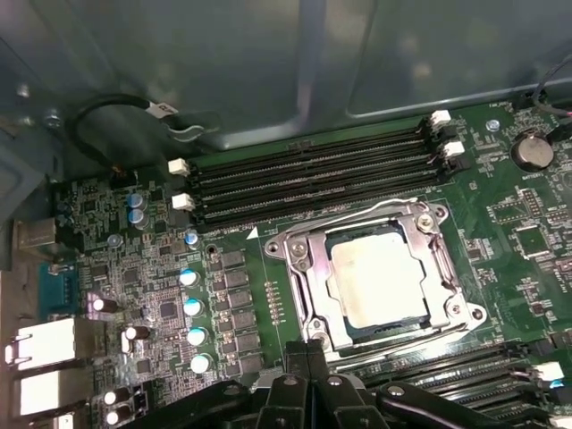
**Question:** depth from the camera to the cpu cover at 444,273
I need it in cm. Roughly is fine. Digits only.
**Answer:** 18

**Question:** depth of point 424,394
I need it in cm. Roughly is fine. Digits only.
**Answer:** 10

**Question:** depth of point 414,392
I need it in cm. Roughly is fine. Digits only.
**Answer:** 10

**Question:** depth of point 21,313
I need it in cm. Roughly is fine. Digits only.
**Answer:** 15

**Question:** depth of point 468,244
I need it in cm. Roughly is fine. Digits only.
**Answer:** 19

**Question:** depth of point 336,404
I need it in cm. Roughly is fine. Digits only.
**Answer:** 10

